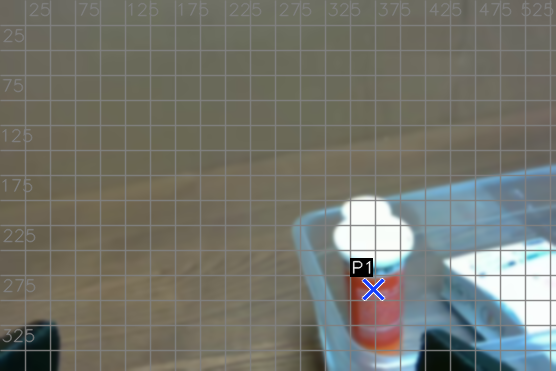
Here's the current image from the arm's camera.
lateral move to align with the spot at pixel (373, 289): Right 6 cm
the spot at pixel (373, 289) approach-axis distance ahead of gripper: 6 cm
